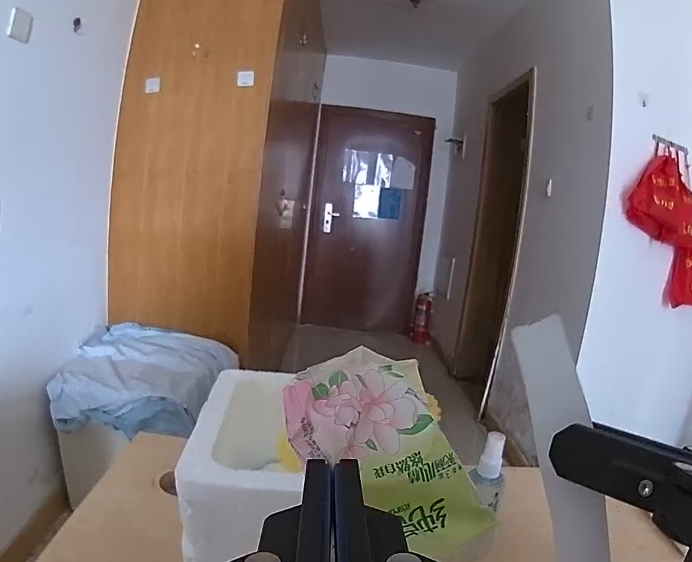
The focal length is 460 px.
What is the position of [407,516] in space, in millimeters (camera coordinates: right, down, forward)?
(19, 68, 120)

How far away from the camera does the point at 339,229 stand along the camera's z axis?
13.536ft

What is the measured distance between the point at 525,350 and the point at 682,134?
198.5cm

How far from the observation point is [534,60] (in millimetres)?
2212

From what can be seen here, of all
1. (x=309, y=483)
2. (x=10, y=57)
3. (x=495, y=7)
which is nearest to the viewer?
(x=309, y=483)

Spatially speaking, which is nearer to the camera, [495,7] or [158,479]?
[158,479]

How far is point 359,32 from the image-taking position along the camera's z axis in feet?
10.853

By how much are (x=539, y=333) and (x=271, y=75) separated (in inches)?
63.92

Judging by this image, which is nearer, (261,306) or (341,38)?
(261,306)

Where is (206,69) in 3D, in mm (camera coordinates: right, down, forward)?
(-499, -805, 1532)

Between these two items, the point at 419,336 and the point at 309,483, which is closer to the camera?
the point at 309,483

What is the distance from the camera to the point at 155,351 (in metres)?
1.499

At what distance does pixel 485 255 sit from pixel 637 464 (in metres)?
2.993

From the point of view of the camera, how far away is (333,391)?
13.5cm

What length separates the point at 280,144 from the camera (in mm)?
1962

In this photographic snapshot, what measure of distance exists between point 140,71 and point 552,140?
1.828 meters

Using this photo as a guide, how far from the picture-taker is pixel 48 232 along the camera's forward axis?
46.98 inches

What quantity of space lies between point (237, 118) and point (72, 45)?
0.653 metres

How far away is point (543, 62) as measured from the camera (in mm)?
2092

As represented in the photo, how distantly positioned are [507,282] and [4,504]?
285.9 centimetres

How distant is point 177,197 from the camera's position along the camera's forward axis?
5.255 ft

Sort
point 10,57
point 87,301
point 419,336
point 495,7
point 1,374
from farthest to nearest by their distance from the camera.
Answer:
point 419,336
point 495,7
point 87,301
point 1,374
point 10,57

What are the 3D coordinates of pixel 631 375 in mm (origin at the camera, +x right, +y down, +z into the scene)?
(1183, 343, 1612)
